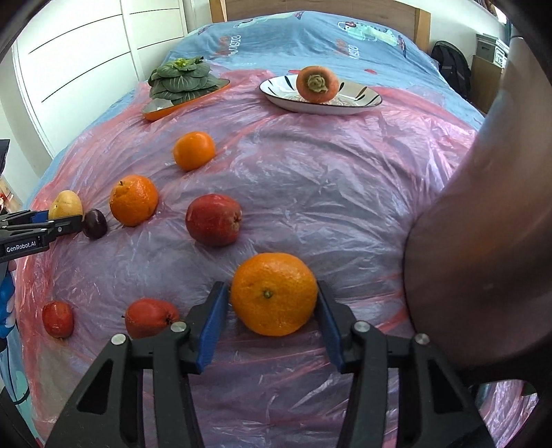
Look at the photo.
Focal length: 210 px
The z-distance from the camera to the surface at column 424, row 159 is 5.9 inches.
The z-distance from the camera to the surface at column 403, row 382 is 2.0 inches.
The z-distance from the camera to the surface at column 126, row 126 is 11.1 inches.
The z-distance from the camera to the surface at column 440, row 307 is 3.2 inches.
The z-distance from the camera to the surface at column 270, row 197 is 5.9 inches.
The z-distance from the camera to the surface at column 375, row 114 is 8.6 inches.
